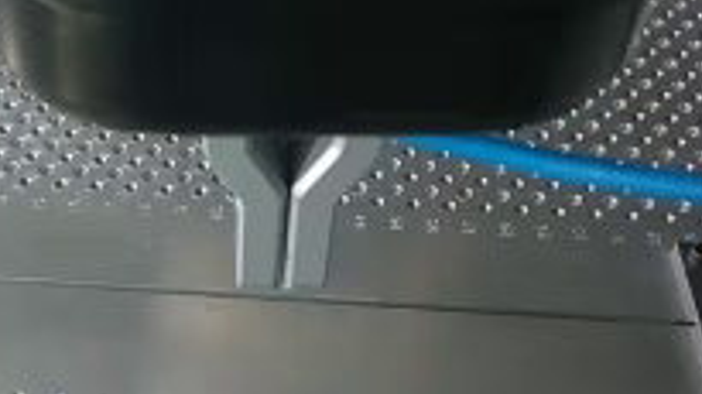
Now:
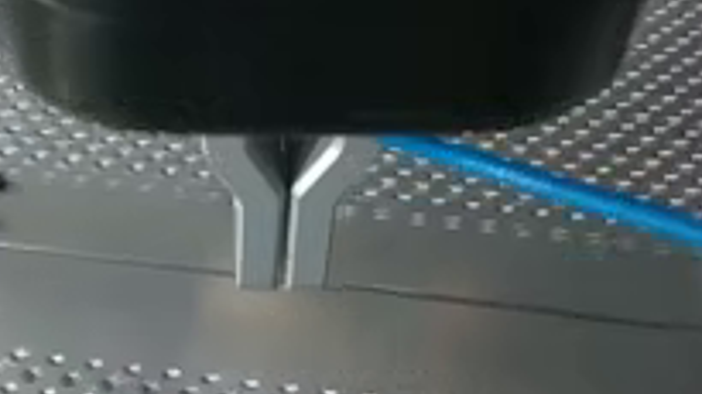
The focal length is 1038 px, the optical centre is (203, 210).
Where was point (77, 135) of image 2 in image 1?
[0, 151]
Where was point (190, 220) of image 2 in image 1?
[119, 237]
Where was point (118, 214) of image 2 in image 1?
[42, 234]
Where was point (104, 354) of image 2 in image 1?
[29, 386]
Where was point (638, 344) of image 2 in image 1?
[594, 342]
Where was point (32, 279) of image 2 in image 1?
out of view
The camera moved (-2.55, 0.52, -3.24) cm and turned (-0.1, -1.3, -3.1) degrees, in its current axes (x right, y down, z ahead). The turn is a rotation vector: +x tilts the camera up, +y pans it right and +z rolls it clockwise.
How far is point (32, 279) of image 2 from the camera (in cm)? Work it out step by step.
Match in image 1: out of view, so can't triangulate
Estimated depth ≈ 56.7 cm
